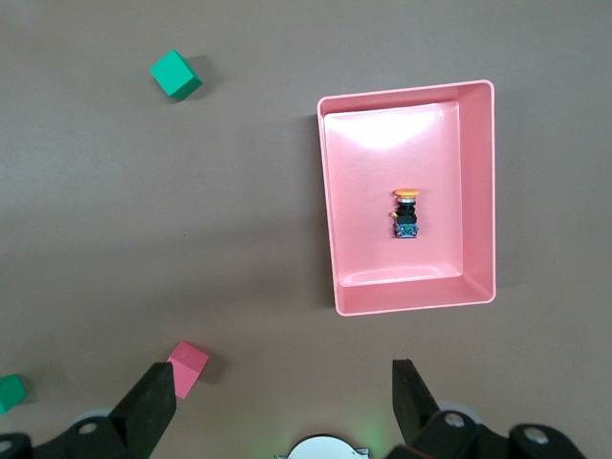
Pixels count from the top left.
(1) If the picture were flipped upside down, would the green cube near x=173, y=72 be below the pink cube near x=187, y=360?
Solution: yes
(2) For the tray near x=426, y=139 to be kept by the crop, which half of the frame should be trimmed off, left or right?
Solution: left
